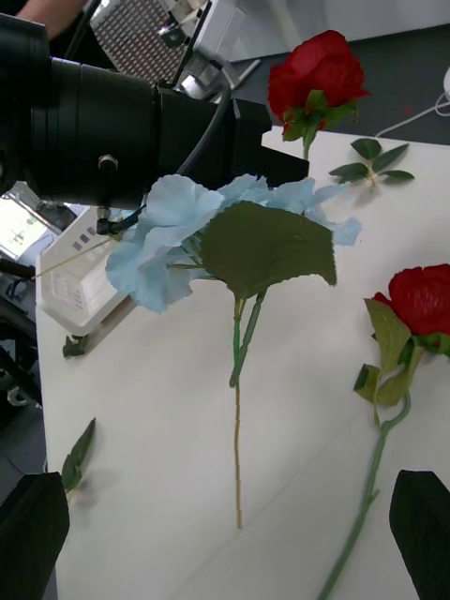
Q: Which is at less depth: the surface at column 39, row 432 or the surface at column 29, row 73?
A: the surface at column 29, row 73
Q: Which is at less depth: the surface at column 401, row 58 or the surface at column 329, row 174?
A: the surface at column 329, row 174
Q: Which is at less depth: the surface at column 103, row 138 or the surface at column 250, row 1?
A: the surface at column 103, row 138
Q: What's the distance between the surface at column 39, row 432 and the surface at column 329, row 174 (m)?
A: about 2.12 m
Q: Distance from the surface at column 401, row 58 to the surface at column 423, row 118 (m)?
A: about 0.63 m
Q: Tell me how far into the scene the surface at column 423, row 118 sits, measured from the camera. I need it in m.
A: about 1.66 m
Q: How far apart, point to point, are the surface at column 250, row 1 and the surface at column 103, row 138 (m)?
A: about 3.51 m
